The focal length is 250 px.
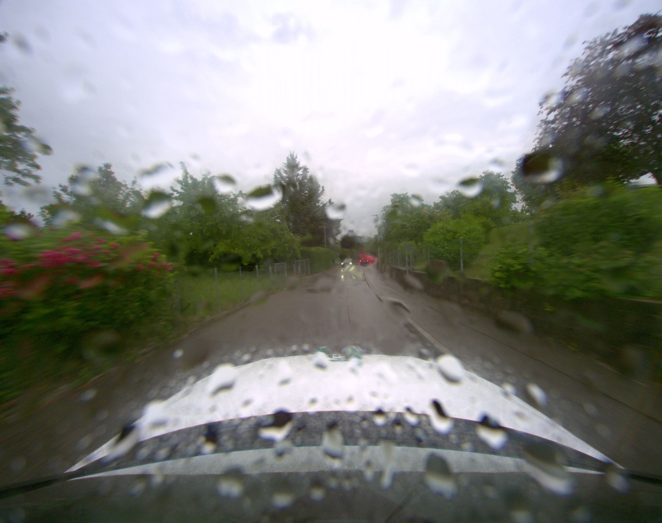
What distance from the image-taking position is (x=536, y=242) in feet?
16.8

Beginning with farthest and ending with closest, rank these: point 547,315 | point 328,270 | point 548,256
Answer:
point 328,270 → point 548,256 → point 547,315

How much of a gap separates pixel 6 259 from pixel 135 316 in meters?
1.71

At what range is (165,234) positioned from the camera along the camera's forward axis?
5506 millimetres

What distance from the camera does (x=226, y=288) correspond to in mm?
8958

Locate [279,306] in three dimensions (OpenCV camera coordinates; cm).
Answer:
(-183, 149, 812)

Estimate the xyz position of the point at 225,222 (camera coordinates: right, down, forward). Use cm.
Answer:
(-769, -258, 1723)

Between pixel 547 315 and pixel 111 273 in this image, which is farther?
pixel 547 315

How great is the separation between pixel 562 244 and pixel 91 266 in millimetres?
7470

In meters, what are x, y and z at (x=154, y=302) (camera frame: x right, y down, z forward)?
(-3.20, 0.73, 4.37)

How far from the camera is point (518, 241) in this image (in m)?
4.99

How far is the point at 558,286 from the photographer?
3.64 metres

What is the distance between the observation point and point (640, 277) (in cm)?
304

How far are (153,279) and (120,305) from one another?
0.83 metres

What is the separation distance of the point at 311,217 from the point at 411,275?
31.0 m

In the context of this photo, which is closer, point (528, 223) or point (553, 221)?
point (553, 221)

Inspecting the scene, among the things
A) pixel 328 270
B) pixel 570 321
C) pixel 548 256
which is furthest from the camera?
pixel 328 270

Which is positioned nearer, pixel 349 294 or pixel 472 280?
pixel 472 280

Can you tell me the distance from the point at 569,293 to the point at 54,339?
6.69m

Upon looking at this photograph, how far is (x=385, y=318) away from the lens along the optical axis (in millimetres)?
6543

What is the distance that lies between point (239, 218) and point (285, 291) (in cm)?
840

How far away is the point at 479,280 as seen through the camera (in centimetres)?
585

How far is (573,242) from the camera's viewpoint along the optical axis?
442cm
